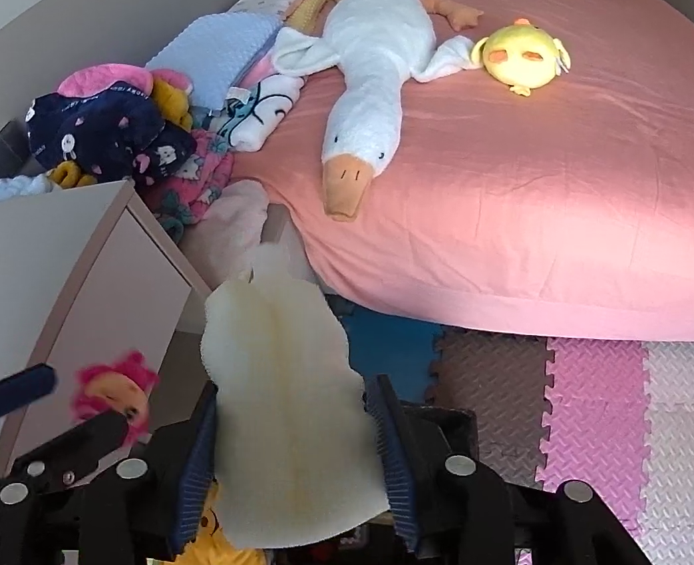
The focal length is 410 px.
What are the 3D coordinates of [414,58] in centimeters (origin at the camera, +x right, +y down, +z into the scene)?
(16.0, -48.5, 79.0)

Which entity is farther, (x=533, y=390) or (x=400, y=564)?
(x=533, y=390)

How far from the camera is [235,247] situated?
660 mm

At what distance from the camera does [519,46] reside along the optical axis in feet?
2.36

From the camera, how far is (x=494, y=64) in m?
0.77

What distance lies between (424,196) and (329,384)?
61.2 centimetres

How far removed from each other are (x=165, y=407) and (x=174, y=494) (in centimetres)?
56.0

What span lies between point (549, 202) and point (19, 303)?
0.76 metres

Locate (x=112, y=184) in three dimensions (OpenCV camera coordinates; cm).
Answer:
(-23.5, -10.1, 35.7)

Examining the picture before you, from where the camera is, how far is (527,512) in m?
0.07

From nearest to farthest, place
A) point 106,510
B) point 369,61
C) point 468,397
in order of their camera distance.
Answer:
point 106,510 < point 369,61 < point 468,397

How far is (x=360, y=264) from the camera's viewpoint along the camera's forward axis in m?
0.83

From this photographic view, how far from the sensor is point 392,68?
29.21 inches

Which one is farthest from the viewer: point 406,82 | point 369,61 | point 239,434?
point 406,82

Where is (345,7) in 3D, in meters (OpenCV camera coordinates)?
(0.017, -0.671, 0.840)

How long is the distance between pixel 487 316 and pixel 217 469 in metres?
0.87

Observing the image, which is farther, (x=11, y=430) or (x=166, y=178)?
(x=166, y=178)

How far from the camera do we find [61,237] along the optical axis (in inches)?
12.96

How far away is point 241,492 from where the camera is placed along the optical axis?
3.84 inches

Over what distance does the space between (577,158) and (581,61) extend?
0.42 meters

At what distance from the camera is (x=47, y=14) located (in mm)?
573

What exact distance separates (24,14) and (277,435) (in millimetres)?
978

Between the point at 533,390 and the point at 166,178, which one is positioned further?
the point at 533,390
